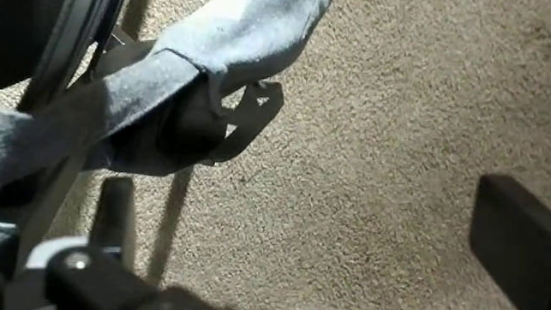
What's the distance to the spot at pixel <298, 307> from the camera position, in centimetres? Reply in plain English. The z-distance from the camera to the spot at pixel <298, 307> is 122.4 centimetres.
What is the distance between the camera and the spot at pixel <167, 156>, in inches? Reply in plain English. From where the picture was taken, the spot at pixel <167, 156> is about 23.5 inches away.
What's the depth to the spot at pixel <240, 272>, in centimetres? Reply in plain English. The z-distance from the camera to the spot at pixel <240, 272> is 121.8 centimetres.
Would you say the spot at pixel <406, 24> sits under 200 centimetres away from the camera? Yes
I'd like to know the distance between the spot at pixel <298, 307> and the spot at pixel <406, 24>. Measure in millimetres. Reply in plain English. The actual distance between the spot at pixel <298, 307> and the spot at pixel <406, 24> is close to 558 millimetres.
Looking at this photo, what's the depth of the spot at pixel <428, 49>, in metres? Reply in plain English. The camera is separated from the spot at pixel <428, 49> by 1.094 metres.
